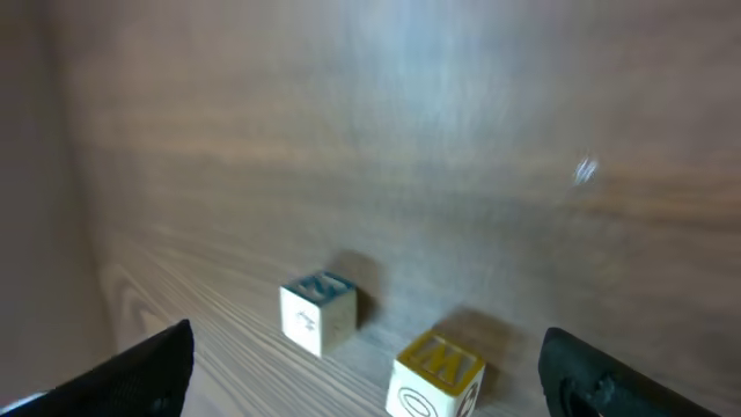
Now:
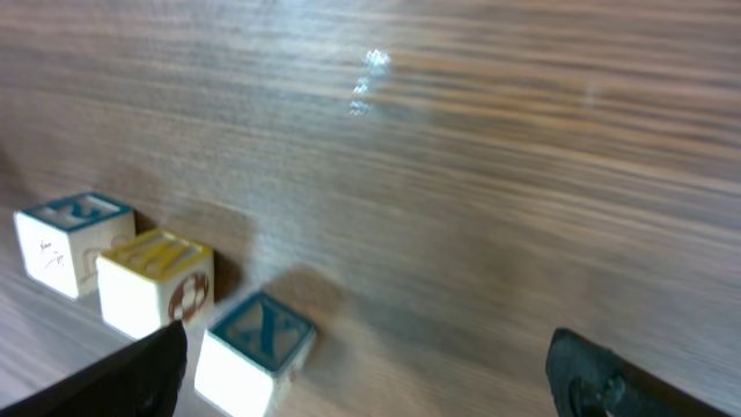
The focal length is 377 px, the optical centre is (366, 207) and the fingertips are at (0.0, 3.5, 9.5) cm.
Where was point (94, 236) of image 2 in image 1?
[333, 309]
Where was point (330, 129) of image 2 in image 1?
[538, 226]
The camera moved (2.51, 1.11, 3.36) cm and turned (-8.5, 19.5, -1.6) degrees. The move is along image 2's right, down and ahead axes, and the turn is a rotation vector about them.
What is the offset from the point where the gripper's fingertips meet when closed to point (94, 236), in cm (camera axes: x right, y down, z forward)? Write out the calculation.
In image 1: (333, 309)
Lens distortion: small
With the camera's turn undone = (333, 309) rotated by (8.5, -19.5, 1.6) degrees = (195, 254)
Shift in x = 195 - 94 = 101 px
Pixels from centre = 195 - 366 = -171 px
Depth = (focal length * move right - pixels from centre * move ahead) / shift = (377 * 2.51 - (-171) * 3.36) / 101 = (946.27 - (-574.56)) / 101 = 1520.83 / 101 = 15.1 cm
Right of the camera: about -11.1 cm
Down from the camera: about 1.2 cm
From the fingertips = (right, down, depth) - fingertips = (-11.1, 1.2, 15.1) - (0.0, 3.5, 9.5) = (-11.1, -2.3, 5.6) cm
If I closed now, would that point be between the fingertips? no
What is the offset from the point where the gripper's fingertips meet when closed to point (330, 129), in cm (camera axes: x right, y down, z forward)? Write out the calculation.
In image 1: (538, 226)
Lens distortion: small
With the camera's turn undone = (538, 226) rotated by (8.5, -19.5, 1.6) degrees = (399, 173)
Shift in x = 399 - 330 = 69 px
Pixels from centre = 399 - 366 = 33 px
Depth = (focal length * move right - pixels from centre * move ahead) / shift = (377 * 2.51 - 33 * 3.36) / 69 = (946.27 - 110.88) / 69 = 835.39 / 69 = 12.1 cm
Right of the camera = (x - centre x) * depth / focal length = (330 - 366) * 12.1 / 377 = -1.2 cm
Down from the camera = (y - centre y) * depth / focal length = (129 - 207) * 12.1 / 377 = -2.5 cm
From the fingertips = (right, down, depth) - fingertips = (-1.2, -2.5, 12.1) - (0.0, 3.5, 9.5) = (-1.2, -6.0, 2.6) cm
If I closed now, would that point be between the fingertips? no
